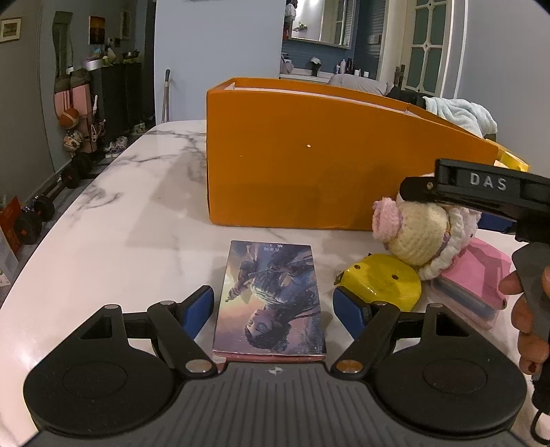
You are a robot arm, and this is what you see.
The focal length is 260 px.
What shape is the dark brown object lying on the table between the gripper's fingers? Roughly rectangular
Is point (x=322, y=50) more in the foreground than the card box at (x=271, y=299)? No.
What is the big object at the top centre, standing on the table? An orange-brown cardboard box
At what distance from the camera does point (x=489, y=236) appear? Approximately 235 mm.
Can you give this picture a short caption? Robot gripper above a cluttered white table
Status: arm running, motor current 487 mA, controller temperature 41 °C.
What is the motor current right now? The motor current is 487 mA.
